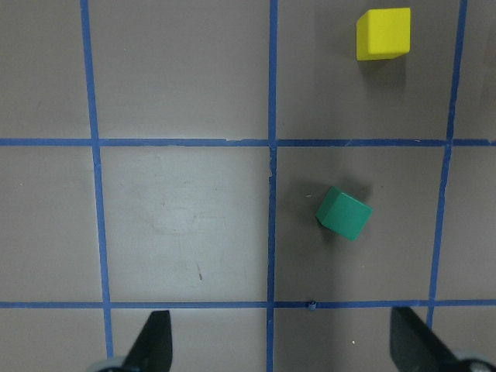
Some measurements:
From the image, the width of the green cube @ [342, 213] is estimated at six centimetres.
